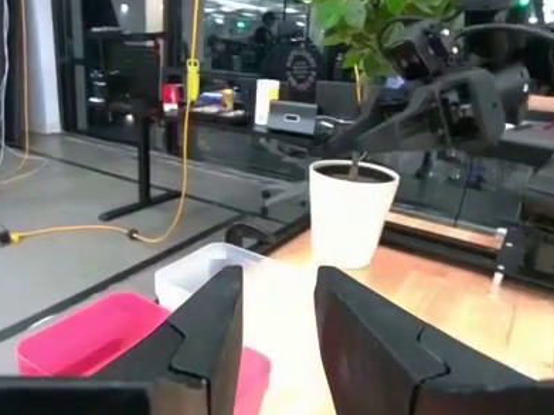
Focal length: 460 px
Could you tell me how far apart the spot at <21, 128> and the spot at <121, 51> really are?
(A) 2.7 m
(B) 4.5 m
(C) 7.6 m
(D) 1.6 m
A
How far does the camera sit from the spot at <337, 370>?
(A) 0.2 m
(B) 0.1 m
B
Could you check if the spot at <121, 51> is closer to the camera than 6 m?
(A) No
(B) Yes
B
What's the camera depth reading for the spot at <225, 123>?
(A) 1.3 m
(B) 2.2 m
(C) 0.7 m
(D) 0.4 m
B
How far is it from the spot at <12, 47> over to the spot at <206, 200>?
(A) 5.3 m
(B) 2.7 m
B
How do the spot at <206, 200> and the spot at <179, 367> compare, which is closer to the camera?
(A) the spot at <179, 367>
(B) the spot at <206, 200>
A
